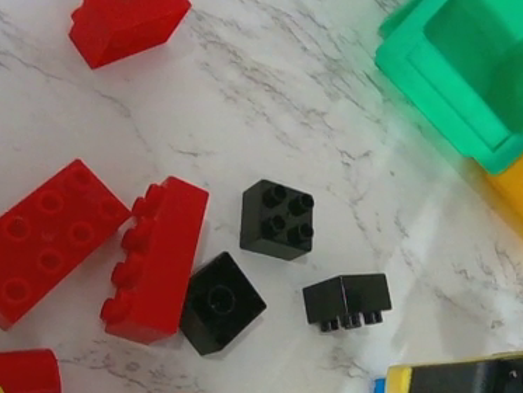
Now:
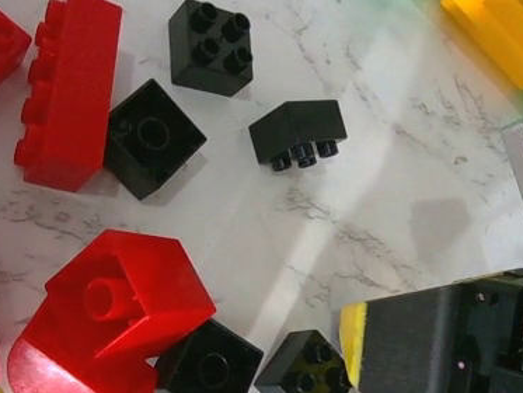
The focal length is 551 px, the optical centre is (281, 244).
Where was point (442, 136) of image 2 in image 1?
[480, 301]
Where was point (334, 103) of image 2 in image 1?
[382, 276]
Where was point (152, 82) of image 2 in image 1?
[225, 254]
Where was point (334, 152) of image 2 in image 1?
[378, 320]
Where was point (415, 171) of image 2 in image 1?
[453, 334]
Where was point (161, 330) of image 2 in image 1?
out of view
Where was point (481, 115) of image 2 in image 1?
[519, 281]
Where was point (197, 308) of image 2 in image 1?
out of view
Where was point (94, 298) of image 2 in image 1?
out of view
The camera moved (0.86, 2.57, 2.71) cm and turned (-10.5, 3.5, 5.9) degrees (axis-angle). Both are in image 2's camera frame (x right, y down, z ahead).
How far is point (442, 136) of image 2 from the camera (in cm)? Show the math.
Same point in image 1: (480, 301)
Lens distortion: small
Corrected for the turn = (480, 301) rotated by (10.5, -3.5, -5.9) degrees = (442, 181)
Disparity in y = 181 - 136 = 45 px
Pixels from centre = 181 - 244 = -63 px
Depth = (focal length · move down - pixels from centre · move ahead) / disparity = (551 · 2.57 - (-63) · 2.71) / 45 = (1416.07 - (-170.73)) / 45 = 1586.8 / 45 = 35.3 cm
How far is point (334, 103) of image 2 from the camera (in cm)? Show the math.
Same point in image 1: (382, 276)
Lens distortion: small
Corrected for the turn = (382, 276) rotated by (10.5, -3.5, -5.9) degrees = (346, 166)
Disparity in y = 166 - 103 = 63 px
Pixels from centre = 166 - 244 = -78 px
Depth = (focal length · move down - pixels from centre · move ahead) / disparity = (551 · 2.57 - (-78) · 2.71) / 63 = (1416.07 - (-211.38)) / 63 = 1627.45 / 63 = 25.8 cm
